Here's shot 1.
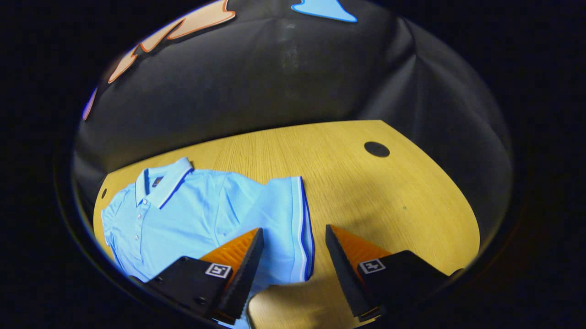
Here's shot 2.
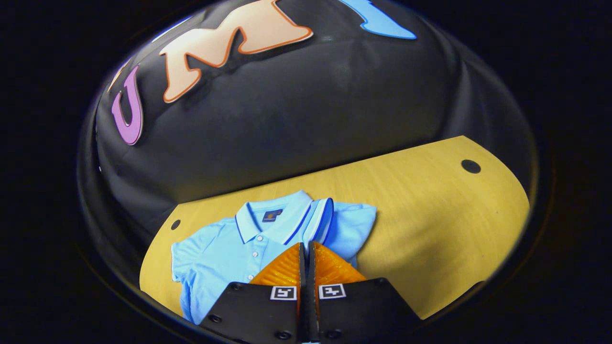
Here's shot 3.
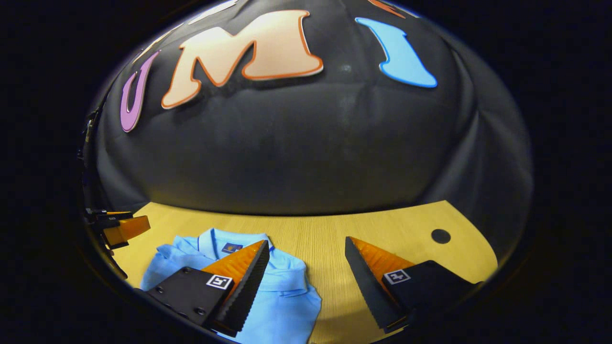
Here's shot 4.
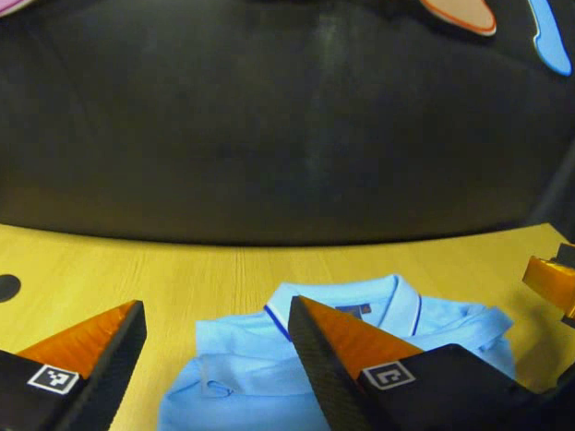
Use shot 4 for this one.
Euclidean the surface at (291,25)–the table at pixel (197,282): 29.0 centimeters
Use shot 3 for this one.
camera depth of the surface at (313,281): 19.3 centimeters
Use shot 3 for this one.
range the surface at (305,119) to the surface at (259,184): 18.6 centimeters
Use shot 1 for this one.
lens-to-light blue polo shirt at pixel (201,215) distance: 16.5 centimeters
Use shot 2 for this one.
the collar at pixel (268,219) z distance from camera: 28.9 centimeters
